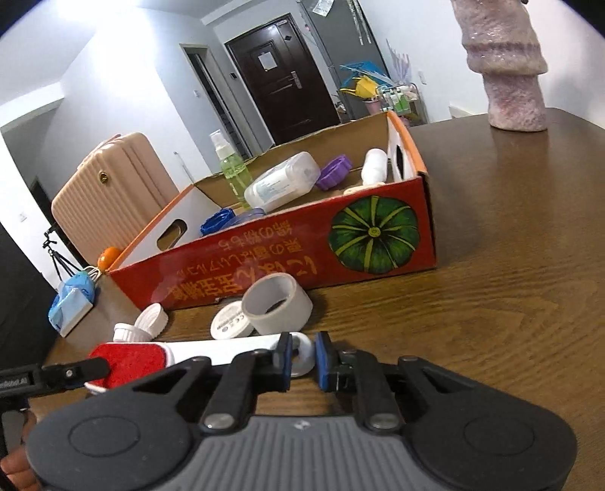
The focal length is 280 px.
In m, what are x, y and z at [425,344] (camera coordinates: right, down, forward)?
(0.070, 0.041, 0.145)

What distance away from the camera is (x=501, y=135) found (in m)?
0.302

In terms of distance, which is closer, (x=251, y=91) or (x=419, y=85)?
(x=419, y=85)

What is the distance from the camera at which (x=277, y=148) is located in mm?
365

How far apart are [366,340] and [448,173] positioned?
229mm

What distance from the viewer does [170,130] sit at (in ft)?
7.696

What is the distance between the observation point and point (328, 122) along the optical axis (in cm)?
419.5

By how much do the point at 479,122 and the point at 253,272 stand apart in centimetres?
45.1

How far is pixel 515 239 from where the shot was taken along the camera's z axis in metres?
0.167

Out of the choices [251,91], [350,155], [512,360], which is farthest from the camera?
[251,91]

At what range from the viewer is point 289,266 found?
204mm

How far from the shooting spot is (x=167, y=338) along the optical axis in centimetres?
25.0

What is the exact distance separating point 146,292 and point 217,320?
0.108m

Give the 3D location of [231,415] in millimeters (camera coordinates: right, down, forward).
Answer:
(-18, 36, 62)

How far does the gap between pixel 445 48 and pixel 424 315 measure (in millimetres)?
1263

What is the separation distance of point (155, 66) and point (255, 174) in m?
2.786

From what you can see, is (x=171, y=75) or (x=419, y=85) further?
(x=171, y=75)

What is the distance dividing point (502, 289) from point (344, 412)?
122 millimetres

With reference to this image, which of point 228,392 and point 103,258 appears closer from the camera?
point 228,392

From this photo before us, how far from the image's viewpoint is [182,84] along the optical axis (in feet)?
7.690

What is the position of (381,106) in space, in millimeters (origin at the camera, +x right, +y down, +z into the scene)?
(627, -1317, 1908)

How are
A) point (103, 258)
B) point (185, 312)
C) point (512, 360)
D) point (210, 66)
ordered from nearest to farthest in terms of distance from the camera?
1. point (512, 360)
2. point (185, 312)
3. point (103, 258)
4. point (210, 66)

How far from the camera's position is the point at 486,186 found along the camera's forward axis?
23.0 cm
